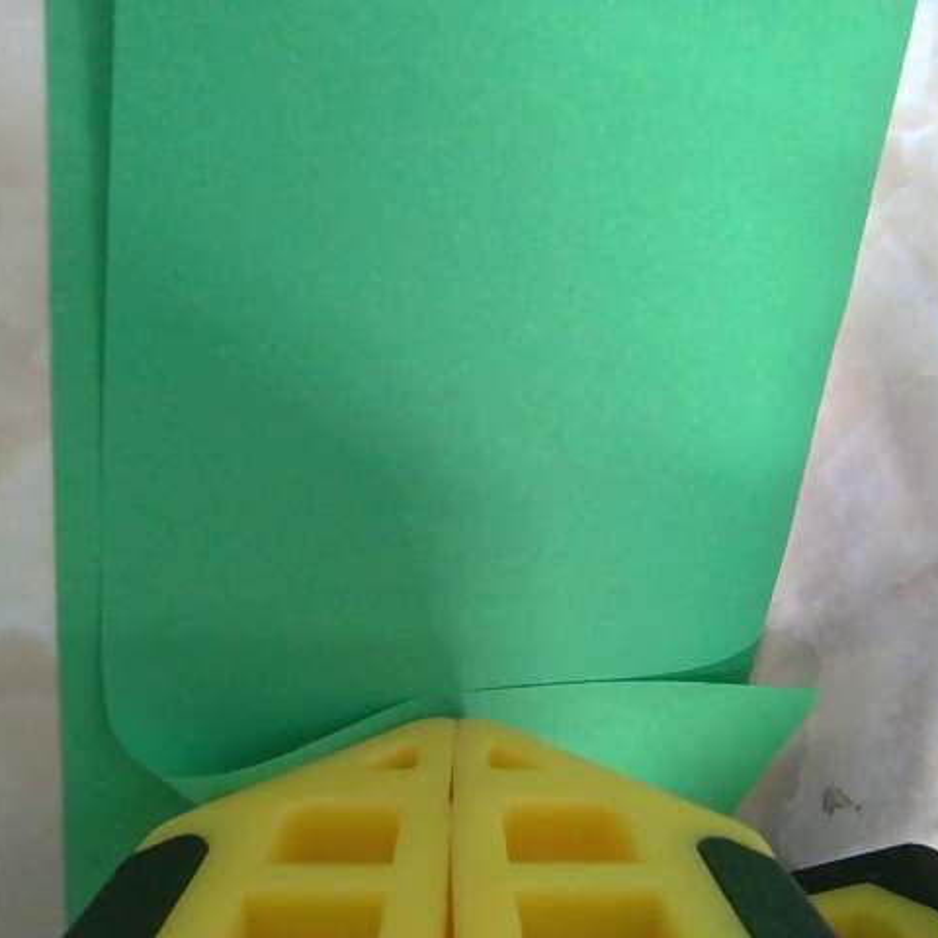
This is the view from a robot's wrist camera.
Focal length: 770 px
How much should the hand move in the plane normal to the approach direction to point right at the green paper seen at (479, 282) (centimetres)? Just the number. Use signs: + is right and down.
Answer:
(+0.2, -5.5)
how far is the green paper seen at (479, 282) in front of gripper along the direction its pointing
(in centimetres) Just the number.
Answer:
1.0
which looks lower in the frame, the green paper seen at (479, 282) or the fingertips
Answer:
the fingertips
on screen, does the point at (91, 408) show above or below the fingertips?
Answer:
above
